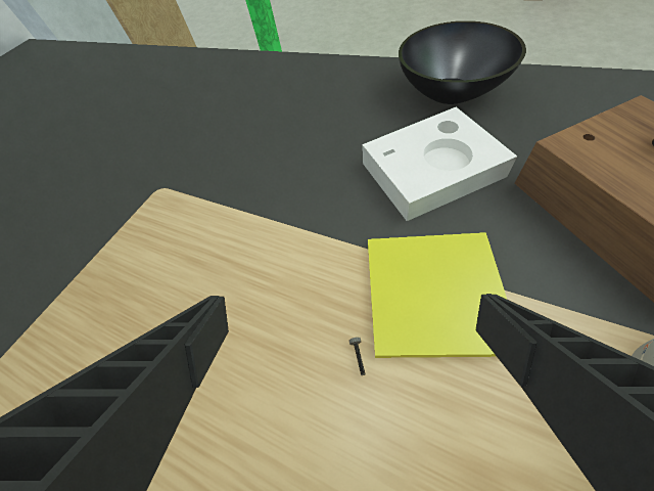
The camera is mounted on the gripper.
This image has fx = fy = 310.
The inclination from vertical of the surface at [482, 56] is 42 degrees.
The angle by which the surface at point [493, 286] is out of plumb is 90 degrees.
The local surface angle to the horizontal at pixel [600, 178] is 1 degree.
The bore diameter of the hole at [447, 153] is 4.8 centimetres.
